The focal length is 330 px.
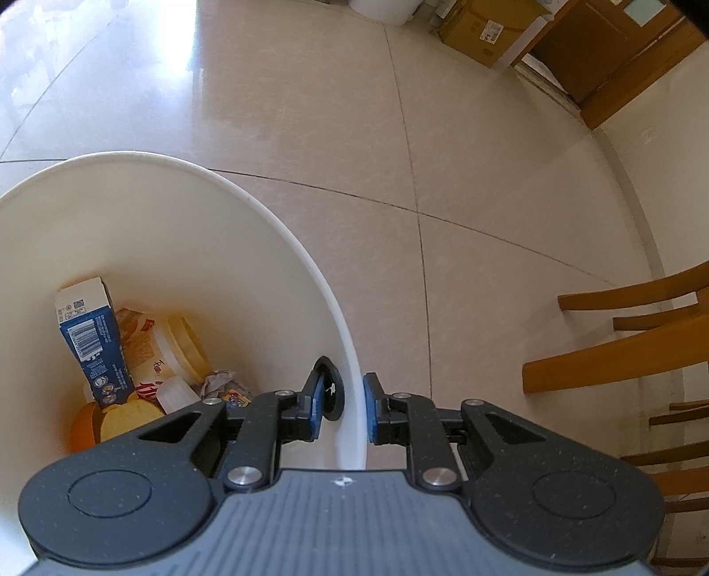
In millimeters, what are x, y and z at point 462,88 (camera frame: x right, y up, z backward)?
(344, 638, -780)

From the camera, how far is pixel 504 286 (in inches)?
22.01

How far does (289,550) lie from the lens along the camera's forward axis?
39 millimetres

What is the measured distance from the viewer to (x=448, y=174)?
59.7 centimetres

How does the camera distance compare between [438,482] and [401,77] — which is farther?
[401,77]

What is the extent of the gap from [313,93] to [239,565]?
67.1cm

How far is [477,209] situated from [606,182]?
1.141 meters

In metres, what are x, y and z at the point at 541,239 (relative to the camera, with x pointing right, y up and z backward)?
(0.456, 0.151, -0.665)

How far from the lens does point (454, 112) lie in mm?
703

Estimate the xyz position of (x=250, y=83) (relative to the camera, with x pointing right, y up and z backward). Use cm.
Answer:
(-17.6, 40.7, -49.4)

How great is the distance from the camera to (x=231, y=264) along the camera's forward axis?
0.174 meters

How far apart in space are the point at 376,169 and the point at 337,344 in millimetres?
470

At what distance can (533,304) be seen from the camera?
58.3cm

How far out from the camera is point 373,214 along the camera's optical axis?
49.2 centimetres

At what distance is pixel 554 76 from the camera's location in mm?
1339

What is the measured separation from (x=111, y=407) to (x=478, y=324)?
1.670 feet

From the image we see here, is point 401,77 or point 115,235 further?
point 401,77

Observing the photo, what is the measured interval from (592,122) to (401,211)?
1.743 metres

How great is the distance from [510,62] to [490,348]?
135.6 cm

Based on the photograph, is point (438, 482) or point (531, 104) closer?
point (438, 482)

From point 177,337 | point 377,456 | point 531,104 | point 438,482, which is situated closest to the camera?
point 438,482

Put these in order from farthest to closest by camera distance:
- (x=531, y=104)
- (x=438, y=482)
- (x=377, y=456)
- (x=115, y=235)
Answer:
(x=531, y=104) → (x=377, y=456) → (x=115, y=235) → (x=438, y=482)

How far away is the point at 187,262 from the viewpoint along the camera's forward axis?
18.8 cm
